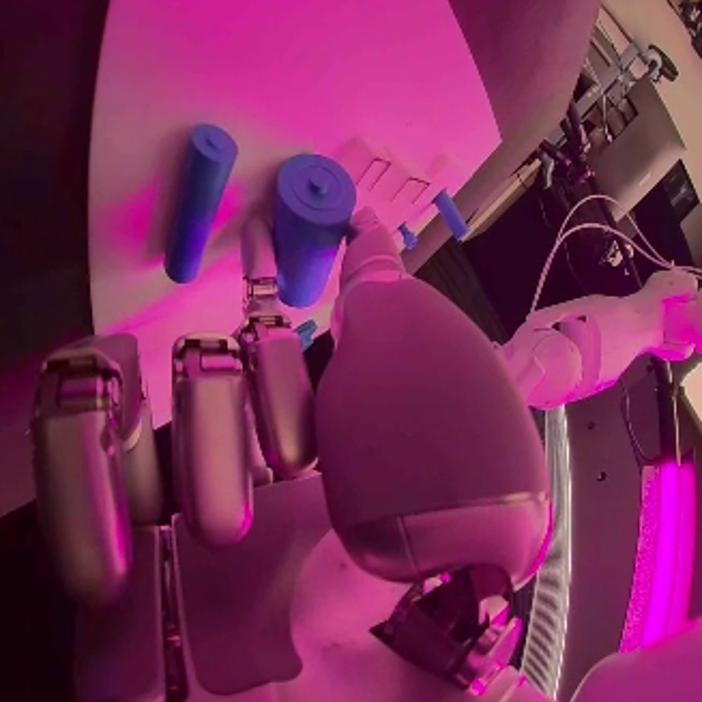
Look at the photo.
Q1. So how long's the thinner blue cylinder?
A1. about 49 millimetres

